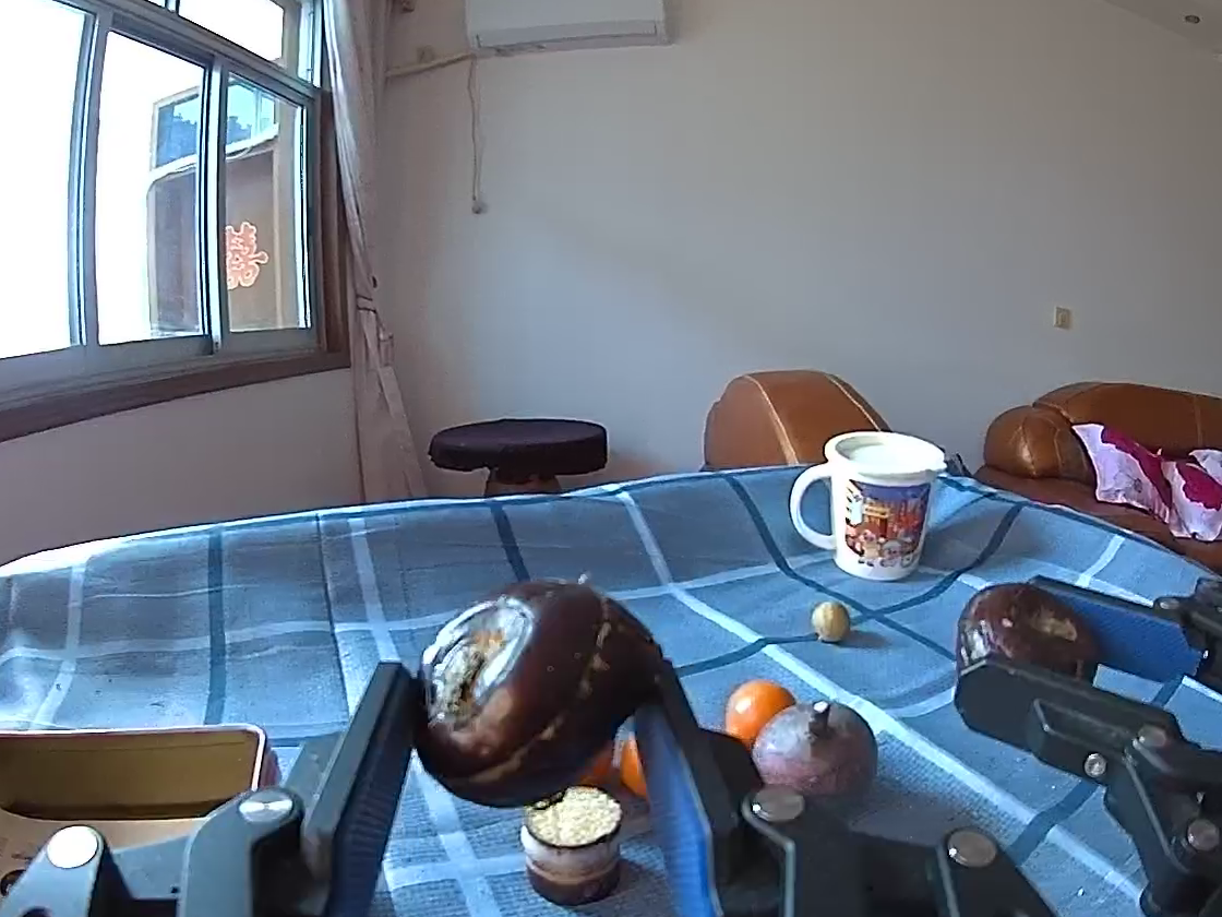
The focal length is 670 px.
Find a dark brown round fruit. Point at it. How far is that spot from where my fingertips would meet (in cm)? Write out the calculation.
Where the fingertips would meet: at (520, 683), depth ≈ 13.1 cm
Dark brown round fruit: at (531, 680), depth ≈ 9.8 cm
Ahead = object depth − fingertip depth = 9.8 − 13.1 = -3.3 cm
Right of the fingertips ≈ 0.2 cm
Down from the fingertips ≈ -0.9 cm
Straight-line distance = √(ahead² + right² + down²) = √((-3.3)² + 0.2² + (-0.9)²) = 3.4 cm
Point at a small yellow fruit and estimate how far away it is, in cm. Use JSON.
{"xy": [828, 617], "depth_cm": 37.7}
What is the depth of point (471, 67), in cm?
230.6
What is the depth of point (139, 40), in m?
1.212
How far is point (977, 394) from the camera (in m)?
2.242
